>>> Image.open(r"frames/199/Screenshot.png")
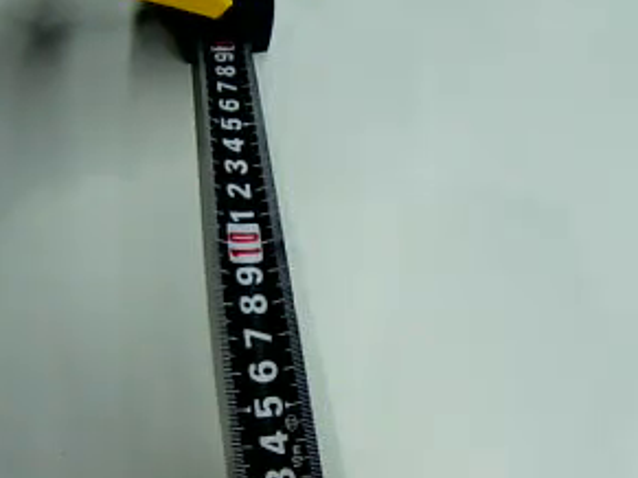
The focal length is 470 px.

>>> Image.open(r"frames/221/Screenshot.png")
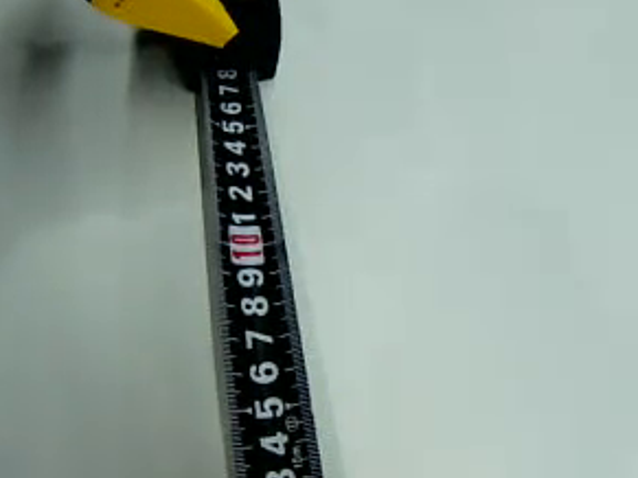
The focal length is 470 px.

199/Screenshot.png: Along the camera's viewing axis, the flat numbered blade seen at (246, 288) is 131 mm out.
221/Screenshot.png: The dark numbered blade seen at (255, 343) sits 125 mm from the camera.
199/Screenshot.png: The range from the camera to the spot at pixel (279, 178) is 163 mm.
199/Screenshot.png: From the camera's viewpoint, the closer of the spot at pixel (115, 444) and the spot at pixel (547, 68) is the spot at pixel (115, 444).
